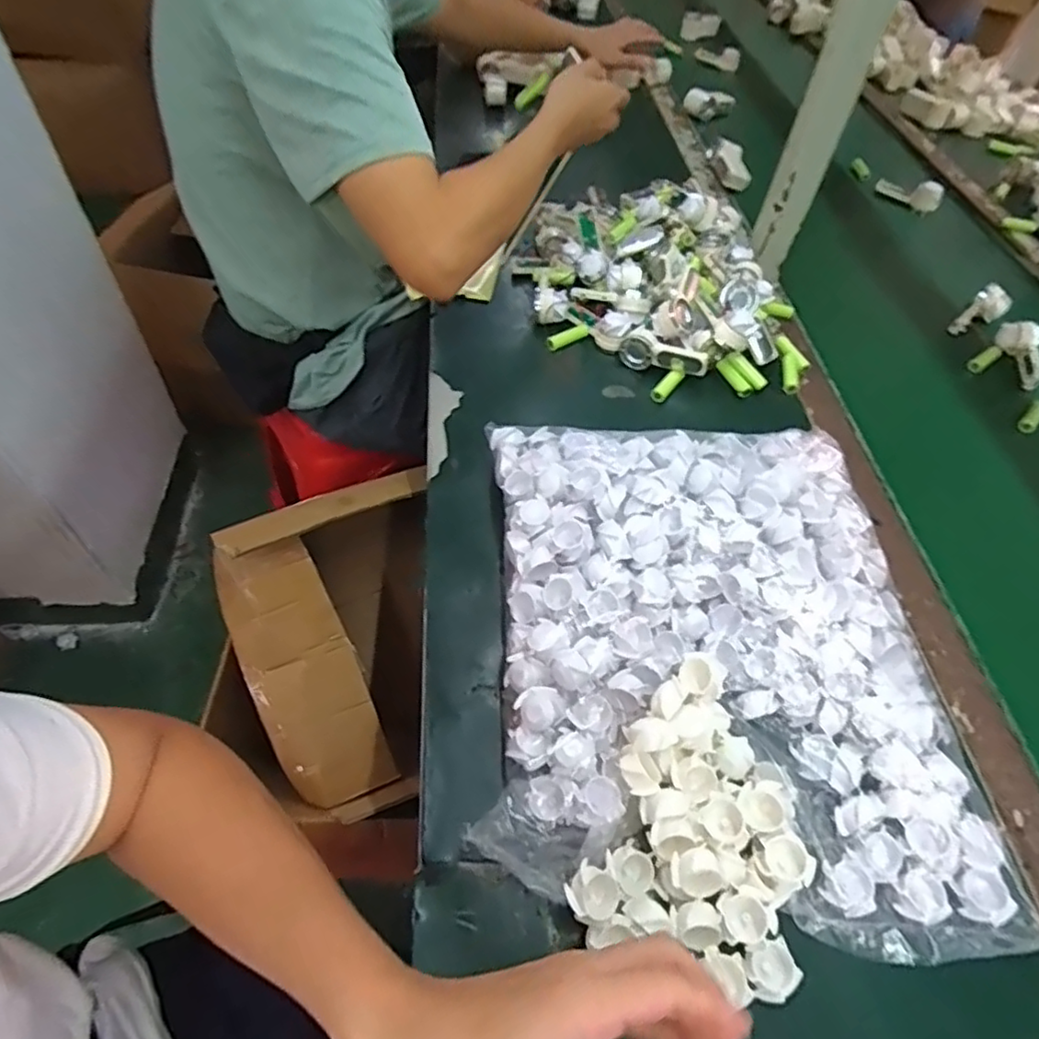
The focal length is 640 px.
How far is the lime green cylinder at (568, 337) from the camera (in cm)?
72.4
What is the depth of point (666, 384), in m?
0.68
